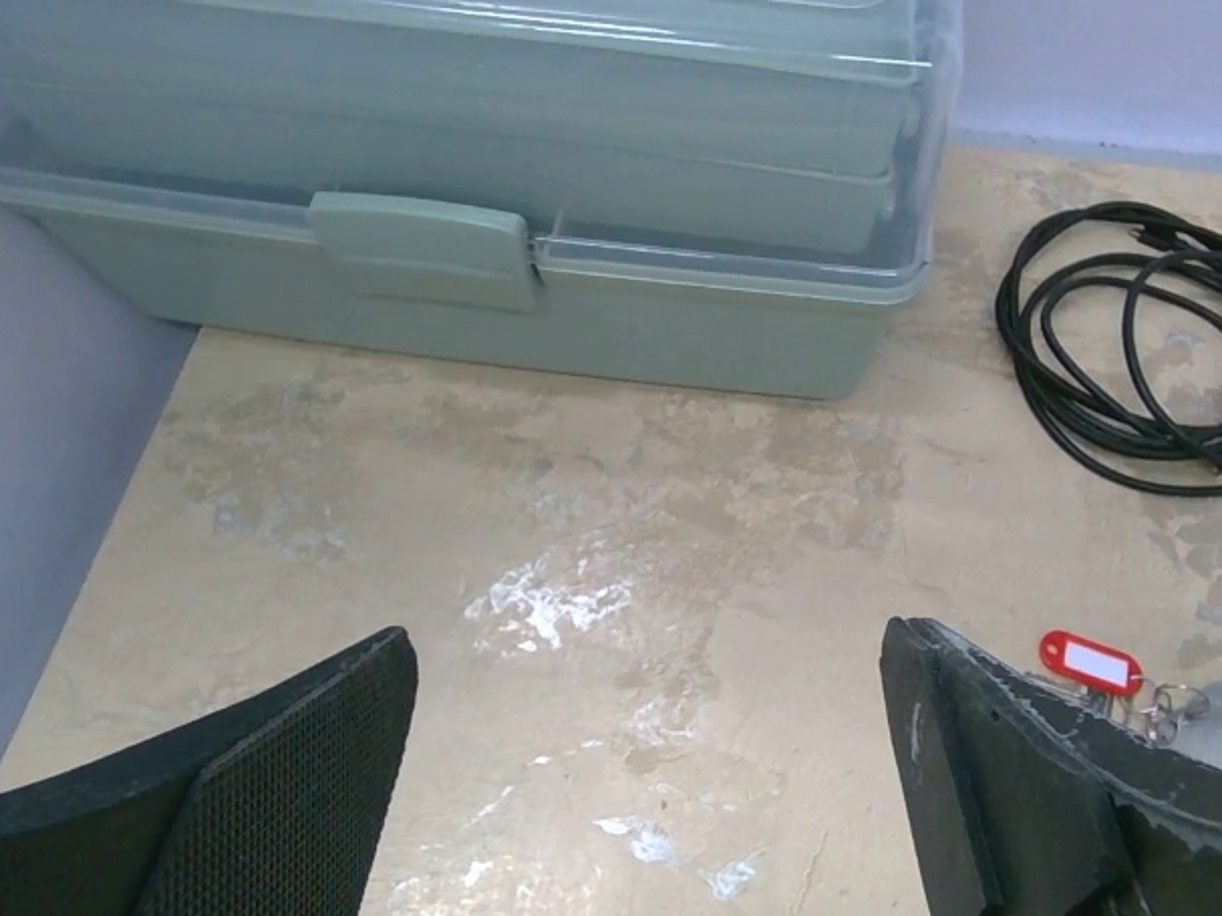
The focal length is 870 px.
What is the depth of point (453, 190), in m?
0.361
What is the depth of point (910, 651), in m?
0.137
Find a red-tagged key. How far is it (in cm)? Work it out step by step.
Pixel: (1082, 659)
Endpoints: (1042, 646), (1142, 682)
Size in pixels = sqrt((1142 - 1042)**2 + (682 - 646)**2) = 106 px
Actual size ~ 4.9 cm
Depth = focal length * actual size / size in pixels = 870 * 4.9 / 106 = 40.2 cm
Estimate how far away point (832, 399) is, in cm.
46.3
